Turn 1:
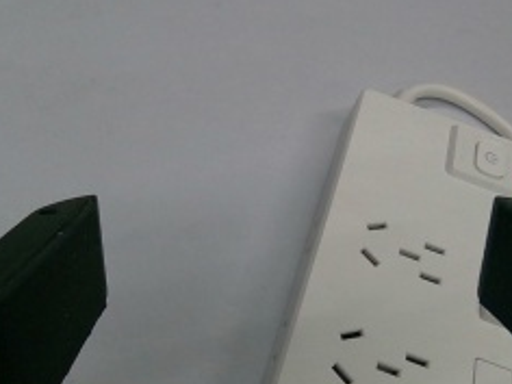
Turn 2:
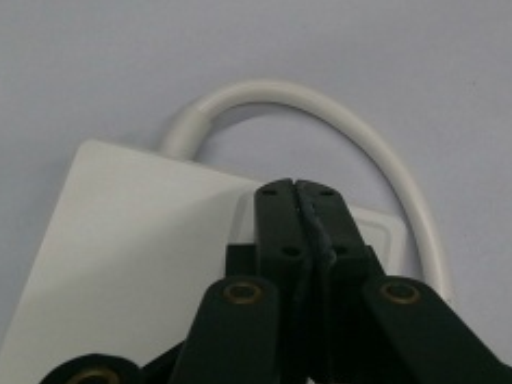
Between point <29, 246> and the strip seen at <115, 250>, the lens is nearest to the strip seen at <115, 250>.
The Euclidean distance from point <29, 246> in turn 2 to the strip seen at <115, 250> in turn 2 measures 38 mm.
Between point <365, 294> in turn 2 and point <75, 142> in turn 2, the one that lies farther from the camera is point <75, 142> in turn 2.
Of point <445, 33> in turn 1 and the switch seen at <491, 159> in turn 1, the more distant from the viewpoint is point <445, 33> in turn 1.
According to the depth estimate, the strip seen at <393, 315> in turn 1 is 159 mm from the camera.
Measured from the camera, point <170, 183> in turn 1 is 201 mm away.
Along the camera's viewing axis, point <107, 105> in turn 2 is 147 mm out.
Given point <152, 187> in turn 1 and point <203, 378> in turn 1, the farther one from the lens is point <152, 187> in turn 1.
